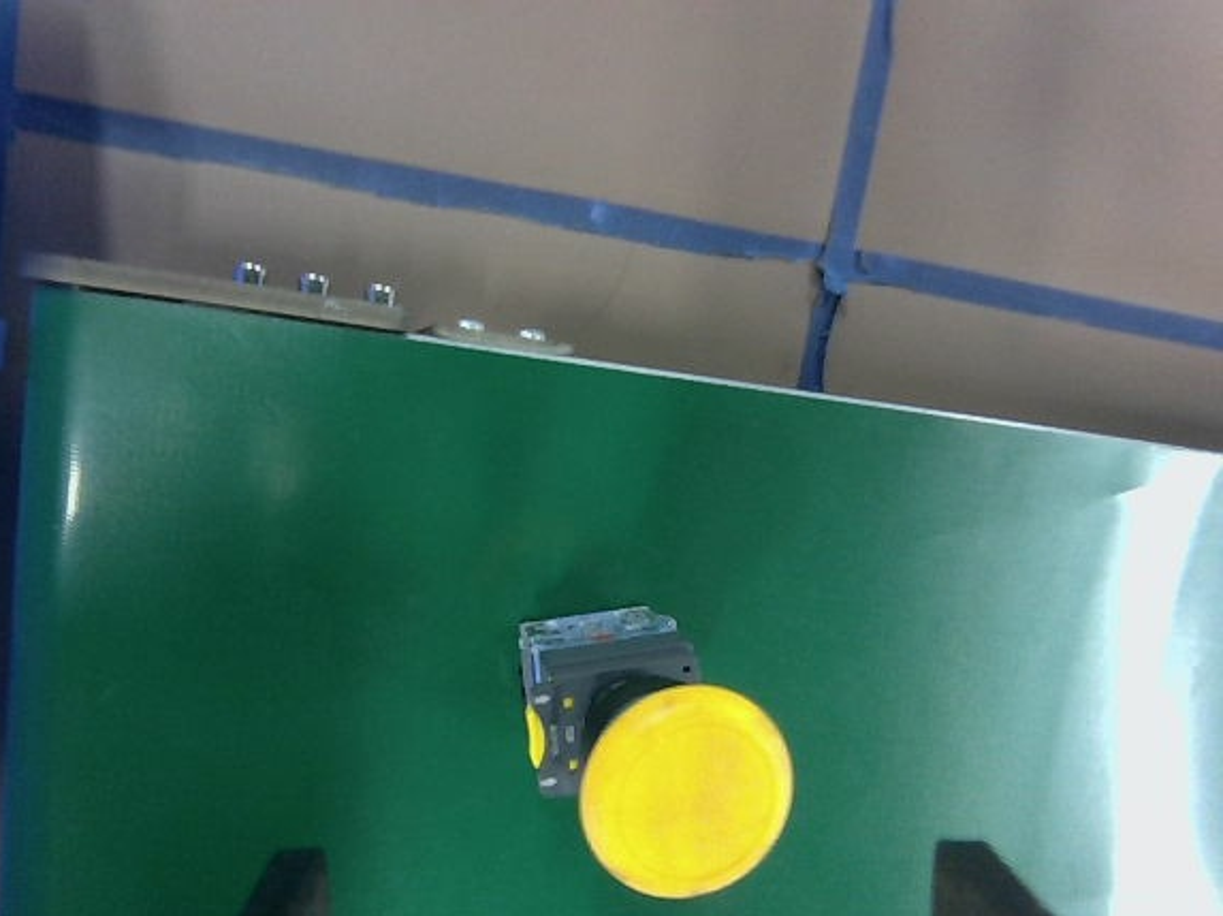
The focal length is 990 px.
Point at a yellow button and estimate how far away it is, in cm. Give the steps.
Pixel: (684, 801)
Endpoints: (608, 869), (763, 713)
Apparent size = sqrt((763 - 608)**2 + (869 - 713)**2) = 220 px
Actual size ~ 4.4 cm
Distance = focal length * actual size / apparent size = 990 * 4.4 / 220 = 19.8 cm
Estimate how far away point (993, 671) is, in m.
0.266
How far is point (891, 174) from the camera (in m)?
0.314
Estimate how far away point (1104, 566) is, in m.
0.268
